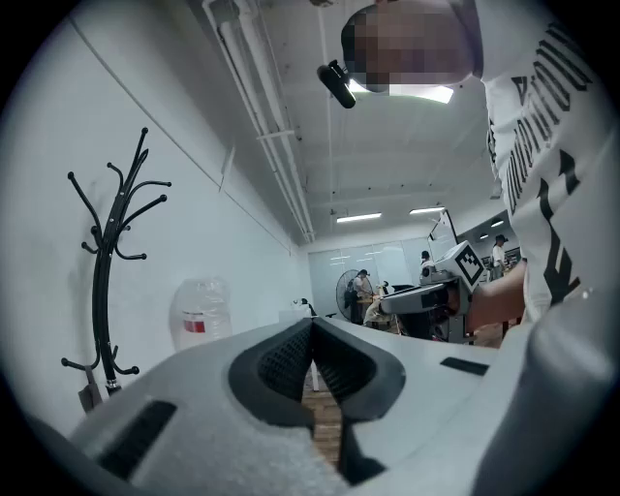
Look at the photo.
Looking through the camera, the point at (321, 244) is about 4.27 meters away.
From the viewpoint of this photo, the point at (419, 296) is 0.18 meters away.
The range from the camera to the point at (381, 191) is 3.58 meters.
